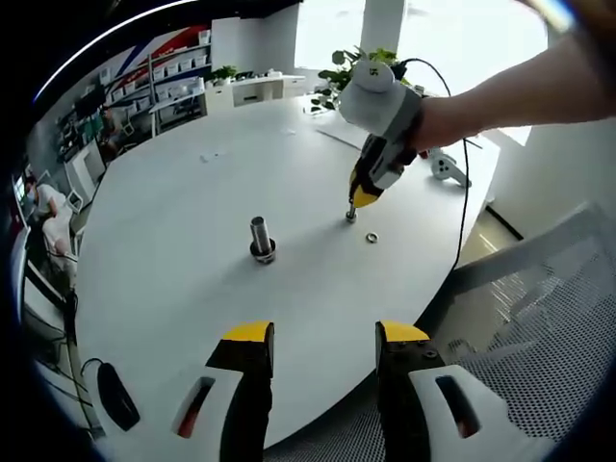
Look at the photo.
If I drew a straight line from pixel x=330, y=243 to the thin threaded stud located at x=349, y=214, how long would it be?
Close to 6.2 centimeters.
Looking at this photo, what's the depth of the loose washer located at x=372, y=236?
I'd say 32.2 centimeters.
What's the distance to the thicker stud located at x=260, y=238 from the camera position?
About 24.5 centimeters from the camera.
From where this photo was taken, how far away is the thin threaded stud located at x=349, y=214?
It's about 33.4 centimeters away.
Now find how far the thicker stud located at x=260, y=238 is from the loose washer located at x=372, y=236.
Roughly 17.5 centimeters.
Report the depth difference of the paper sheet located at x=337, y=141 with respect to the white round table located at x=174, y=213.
The paper sheet located at x=337, y=141 is farther by 24.1 centimeters.
